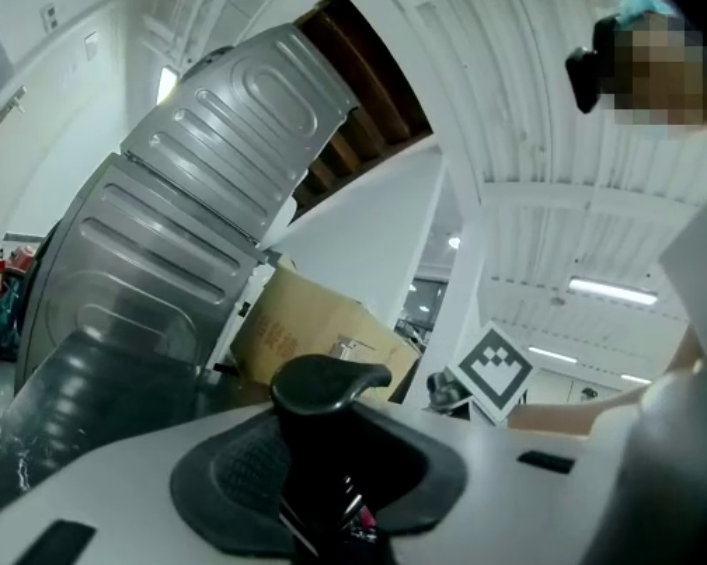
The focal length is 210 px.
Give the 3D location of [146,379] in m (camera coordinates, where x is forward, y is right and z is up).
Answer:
(0.161, -0.240, -0.113)

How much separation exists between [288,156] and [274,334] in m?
0.601

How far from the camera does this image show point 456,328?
1.723m

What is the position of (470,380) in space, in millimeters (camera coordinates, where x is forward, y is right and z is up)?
(152, 95, -75)

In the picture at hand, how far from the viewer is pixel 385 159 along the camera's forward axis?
1704 millimetres

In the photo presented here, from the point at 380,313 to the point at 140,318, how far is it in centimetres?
109.6

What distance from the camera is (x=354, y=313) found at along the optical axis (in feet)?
1.948

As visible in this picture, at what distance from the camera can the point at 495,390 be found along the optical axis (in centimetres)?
14.1

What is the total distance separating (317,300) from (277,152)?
494 millimetres

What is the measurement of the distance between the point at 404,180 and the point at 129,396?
6.354ft

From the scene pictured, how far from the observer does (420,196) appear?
4.928 ft

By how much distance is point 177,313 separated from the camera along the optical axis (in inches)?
16.64

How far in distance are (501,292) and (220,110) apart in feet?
13.874

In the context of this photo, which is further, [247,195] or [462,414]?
[247,195]

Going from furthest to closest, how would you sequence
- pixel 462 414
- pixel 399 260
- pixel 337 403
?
pixel 399 260, pixel 462 414, pixel 337 403

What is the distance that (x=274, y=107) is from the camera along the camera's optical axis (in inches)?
21.58

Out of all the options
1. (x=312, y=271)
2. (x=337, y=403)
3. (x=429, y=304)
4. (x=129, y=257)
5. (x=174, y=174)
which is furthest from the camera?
(x=429, y=304)

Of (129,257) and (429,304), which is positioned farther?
(429,304)

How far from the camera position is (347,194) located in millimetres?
1981

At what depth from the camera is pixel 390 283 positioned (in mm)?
1278

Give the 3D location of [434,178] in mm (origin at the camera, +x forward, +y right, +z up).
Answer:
(1517, 621, 777)

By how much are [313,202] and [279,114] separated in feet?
4.731

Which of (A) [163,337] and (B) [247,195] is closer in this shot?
(A) [163,337]
